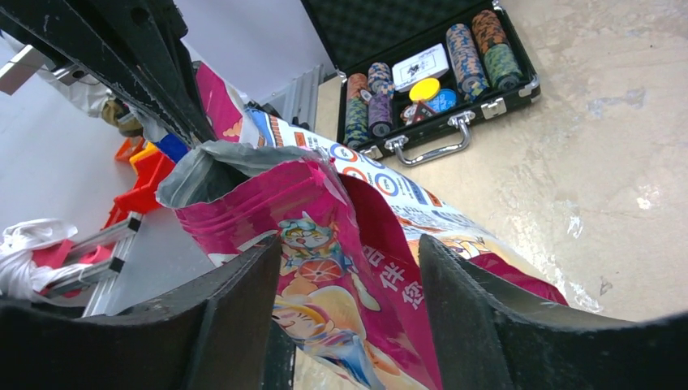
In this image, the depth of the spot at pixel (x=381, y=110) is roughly 21.7in.
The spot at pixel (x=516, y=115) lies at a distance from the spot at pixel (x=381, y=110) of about 7.6in.
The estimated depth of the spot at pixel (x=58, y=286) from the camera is 34.0in.
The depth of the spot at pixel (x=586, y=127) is 16.0in.
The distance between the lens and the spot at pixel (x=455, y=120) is 18.5in.
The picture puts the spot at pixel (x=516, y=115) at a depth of 18.4in.
